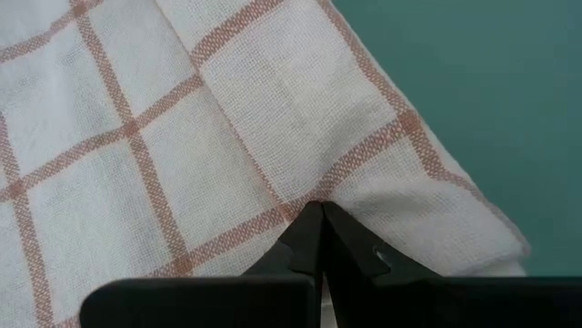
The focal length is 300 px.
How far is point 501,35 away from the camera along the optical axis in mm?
114

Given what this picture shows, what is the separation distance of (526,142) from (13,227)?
212 millimetres

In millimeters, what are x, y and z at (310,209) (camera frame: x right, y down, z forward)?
(6, 14, 99)

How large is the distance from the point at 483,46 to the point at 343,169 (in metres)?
0.077

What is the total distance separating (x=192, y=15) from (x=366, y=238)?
10.4cm

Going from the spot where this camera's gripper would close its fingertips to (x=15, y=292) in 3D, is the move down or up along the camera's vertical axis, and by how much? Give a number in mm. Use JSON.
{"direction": "down", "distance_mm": 33}

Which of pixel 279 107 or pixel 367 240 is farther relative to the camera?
pixel 279 107

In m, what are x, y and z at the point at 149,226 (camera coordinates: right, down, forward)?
(-0.057, 0.024, 0.117)

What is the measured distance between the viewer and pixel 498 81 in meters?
0.113

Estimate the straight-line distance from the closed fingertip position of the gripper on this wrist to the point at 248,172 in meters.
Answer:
0.032

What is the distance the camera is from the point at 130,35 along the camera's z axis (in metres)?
0.128

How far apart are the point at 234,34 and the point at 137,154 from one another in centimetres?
6.3

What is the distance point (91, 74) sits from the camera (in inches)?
5.16

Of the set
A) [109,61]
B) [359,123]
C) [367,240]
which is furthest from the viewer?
[109,61]

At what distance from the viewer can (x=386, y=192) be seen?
0.310 feet

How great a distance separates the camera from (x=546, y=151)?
10.7 cm

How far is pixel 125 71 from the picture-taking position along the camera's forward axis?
12.8 centimetres

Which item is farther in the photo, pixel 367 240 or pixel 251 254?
pixel 251 254

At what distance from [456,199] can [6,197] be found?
0.599 ft

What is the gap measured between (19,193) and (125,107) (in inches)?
2.41

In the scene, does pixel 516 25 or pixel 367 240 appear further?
pixel 516 25

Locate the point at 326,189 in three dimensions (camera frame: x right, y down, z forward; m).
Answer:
(0.012, 0.007, 0.102)

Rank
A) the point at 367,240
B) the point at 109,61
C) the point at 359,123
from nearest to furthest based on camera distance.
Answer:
1. the point at 367,240
2. the point at 359,123
3. the point at 109,61

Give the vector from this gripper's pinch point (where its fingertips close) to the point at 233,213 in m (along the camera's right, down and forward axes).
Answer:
(-0.033, -0.002, 0.001)

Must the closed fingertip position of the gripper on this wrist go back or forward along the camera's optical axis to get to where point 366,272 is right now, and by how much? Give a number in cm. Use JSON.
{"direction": "back", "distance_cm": 4.9}

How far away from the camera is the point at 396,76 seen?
11.9 cm

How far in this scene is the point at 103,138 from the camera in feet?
0.413
